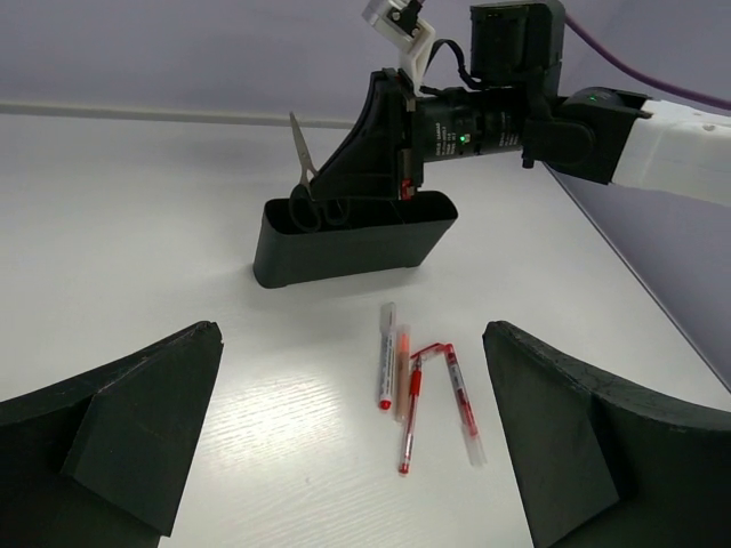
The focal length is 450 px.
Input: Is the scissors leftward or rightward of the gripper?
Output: left
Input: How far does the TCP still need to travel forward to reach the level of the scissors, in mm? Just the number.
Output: 273
